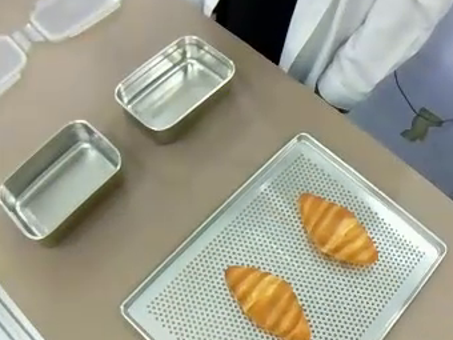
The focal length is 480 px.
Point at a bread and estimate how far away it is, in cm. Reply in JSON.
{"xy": [268, 299], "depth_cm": 63.5}
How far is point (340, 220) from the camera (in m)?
0.689
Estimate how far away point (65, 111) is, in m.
0.761
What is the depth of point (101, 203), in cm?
70.7
